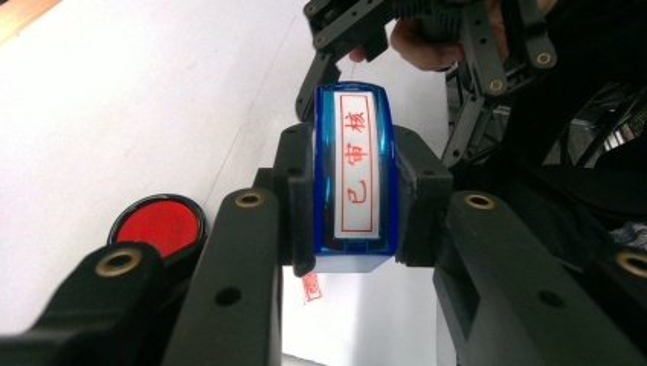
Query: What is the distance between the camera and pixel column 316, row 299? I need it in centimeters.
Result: 22.4 centimeters
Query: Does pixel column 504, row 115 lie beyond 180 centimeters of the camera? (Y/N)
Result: N
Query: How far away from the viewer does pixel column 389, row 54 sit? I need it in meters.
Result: 0.402 meters
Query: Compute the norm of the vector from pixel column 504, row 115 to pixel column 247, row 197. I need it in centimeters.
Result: 143.1 centimeters
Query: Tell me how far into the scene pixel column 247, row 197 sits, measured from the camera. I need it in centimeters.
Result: 8.2 centimeters
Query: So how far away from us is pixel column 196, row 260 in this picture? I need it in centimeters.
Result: 7.7 centimeters
